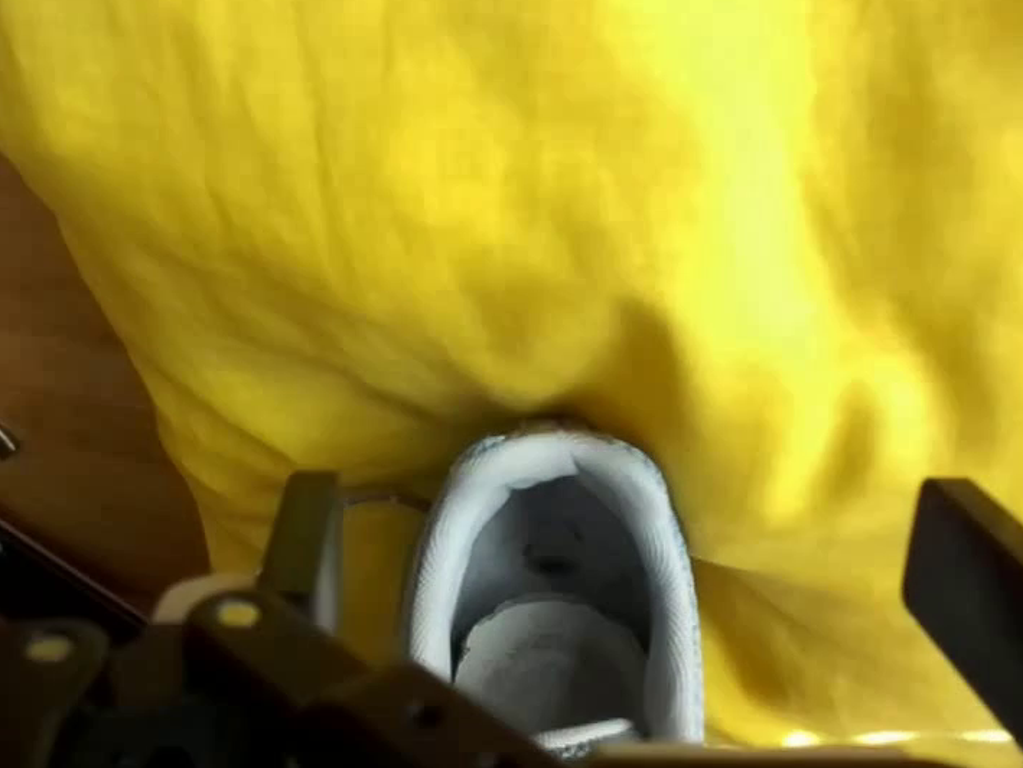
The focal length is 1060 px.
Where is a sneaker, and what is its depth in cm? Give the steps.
Location: (550, 586)
Edge pixels: (405, 605), (692, 581)
Size in pixels = √((692 - 405)² + (605 - 581)²) = 288 px
Actual size ≈ 7.3 cm
Depth = focal length · actual size / size in pixels = 1060 · 7.3 / 288 = 26.9 cm
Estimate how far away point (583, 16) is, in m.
0.221
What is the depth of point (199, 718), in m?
0.112
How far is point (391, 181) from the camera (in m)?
0.235
